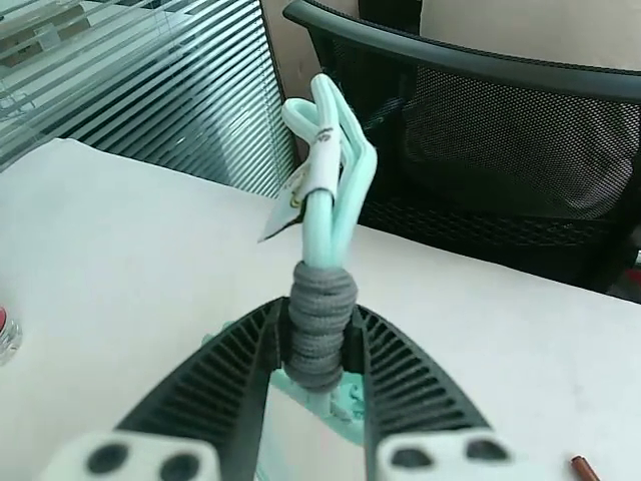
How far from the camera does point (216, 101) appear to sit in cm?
105.1

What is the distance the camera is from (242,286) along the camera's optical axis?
493 millimetres

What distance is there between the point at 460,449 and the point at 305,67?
1.21 metres

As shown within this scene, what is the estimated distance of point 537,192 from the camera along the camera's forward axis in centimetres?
58.6

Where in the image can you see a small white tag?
[298, 196]

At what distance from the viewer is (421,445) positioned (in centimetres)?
7.8

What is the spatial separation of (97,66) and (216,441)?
0.86 meters

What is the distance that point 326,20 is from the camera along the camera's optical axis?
0.46m

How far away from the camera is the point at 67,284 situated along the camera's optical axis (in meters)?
0.50

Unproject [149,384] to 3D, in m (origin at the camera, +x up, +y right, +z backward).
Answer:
(-0.132, -0.166, -0.416)

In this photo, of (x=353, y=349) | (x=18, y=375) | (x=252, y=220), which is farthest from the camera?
(x=252, y=220)

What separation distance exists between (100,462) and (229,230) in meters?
0.49

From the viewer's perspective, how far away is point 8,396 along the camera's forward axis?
1.341ft

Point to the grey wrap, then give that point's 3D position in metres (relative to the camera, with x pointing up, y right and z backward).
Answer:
(321, 346), at (-0.030, -0.003, -0.129)

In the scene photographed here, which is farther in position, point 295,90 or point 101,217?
point 295,90

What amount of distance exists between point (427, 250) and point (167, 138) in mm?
674

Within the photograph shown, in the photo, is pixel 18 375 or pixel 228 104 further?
pixel 228 104

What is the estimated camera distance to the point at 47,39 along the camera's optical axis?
694 millimetres

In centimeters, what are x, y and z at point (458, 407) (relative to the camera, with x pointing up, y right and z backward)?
(-3.4, 2.6, -9.2)
